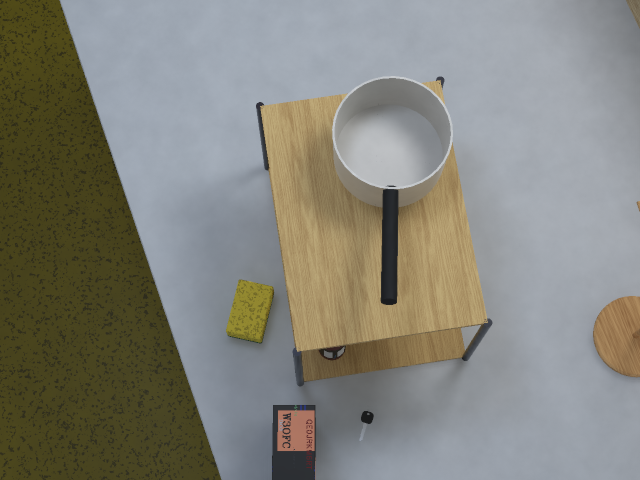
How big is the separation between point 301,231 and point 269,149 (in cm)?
13.6

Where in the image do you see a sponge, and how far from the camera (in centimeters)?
[250,311], 193.4 centimeters

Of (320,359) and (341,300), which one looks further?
(320,359)

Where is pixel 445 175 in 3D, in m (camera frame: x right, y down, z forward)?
(0.185, -0.095, 1.750)

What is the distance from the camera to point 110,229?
278.7 centimetres

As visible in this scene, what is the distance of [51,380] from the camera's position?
2.688 meters

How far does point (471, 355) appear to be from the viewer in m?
1.911

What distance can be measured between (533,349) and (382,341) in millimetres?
250

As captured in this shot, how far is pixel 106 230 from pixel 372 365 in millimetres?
1056

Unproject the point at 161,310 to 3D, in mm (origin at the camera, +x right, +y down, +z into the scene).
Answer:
(-365, 163, 2733)

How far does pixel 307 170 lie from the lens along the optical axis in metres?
1.752

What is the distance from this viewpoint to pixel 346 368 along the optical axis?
193.8 centimetres

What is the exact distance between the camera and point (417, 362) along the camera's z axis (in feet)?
6.366

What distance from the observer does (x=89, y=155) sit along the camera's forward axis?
283.8 centimetres

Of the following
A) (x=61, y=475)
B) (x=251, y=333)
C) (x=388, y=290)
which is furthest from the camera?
(x=61, y=475)

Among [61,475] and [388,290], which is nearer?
[388,290]

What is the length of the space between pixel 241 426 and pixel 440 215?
491mm

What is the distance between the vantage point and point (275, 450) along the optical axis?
1706 millimetres
